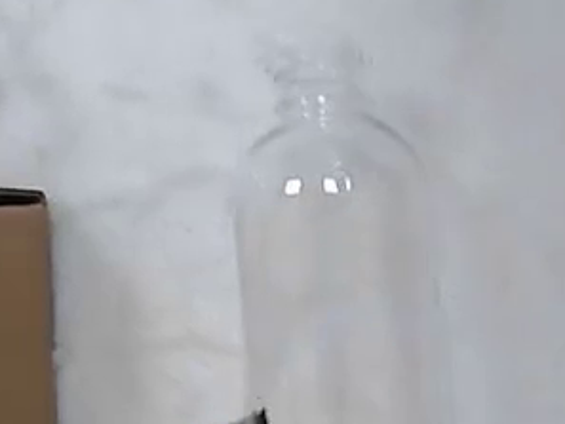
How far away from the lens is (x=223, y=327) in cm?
21.9

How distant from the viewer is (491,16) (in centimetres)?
19.6

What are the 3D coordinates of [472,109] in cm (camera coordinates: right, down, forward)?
(4.4, -2.3, 19.8)

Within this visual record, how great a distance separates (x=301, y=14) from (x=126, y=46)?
0.047 m

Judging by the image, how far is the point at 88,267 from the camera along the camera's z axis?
0.231m

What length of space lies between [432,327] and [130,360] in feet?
0.267

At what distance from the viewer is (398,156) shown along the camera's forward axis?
0.668ft

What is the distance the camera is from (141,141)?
22.5cm

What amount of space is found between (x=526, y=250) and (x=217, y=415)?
89mm

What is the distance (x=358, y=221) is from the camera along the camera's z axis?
8.14 inches

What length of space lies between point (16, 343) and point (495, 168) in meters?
0.126

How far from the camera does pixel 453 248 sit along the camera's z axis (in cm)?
19.9

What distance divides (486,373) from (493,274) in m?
0.024

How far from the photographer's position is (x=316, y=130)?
21.0cm

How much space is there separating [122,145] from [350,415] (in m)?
0.090

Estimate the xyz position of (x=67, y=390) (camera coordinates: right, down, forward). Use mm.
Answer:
(-58, 49, 233)

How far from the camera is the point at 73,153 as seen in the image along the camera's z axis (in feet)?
0.761

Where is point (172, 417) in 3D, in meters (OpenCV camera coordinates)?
(-0.029, 0.054, 0.223)
